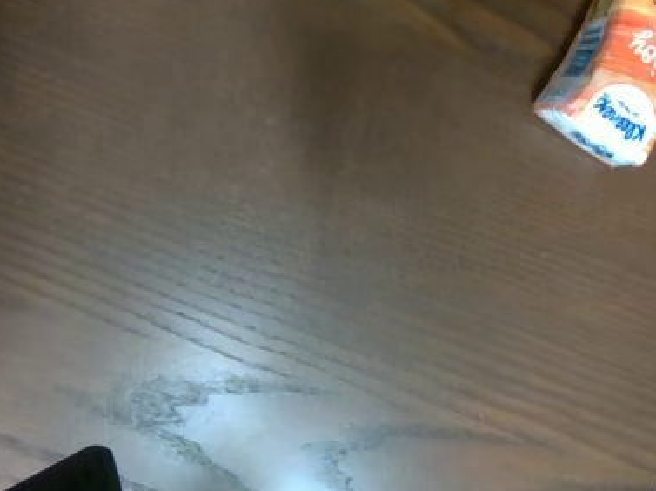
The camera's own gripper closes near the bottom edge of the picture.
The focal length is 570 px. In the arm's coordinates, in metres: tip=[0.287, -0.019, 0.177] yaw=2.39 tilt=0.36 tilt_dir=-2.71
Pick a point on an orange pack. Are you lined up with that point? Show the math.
Orange pack: pixel (608, 98)
Going straight down, the gripper lands at: (329, 304)
Error right in the image ≈ 0.121 m
Error up in the image ≈ 0.095 m
Image right, in the arm's axes = (cos(yaw), sin(yaw)) = (cos(2.39), sin(2.39)) = (-0.731, 0.683)
Image up, in the arm's axes = (-sin(yaw), cos(yaw)) = (-0.683, -0.731)
Move = error right × image right + error up × image up = 0.121 × (-0.731, 0.683) + 0.095 × (-0.683, -0.731) = (-0.153, 0.013) m
Target = tip + move = (0.287, -0.019) + (-0.153, 0.013) = (0.134, -0.006) m
Distance to move = √((-0.153)² + 0.013²) = 0.154 m
Lined up (within 0.02 m)? 0.154 ≥ 0.02, so no
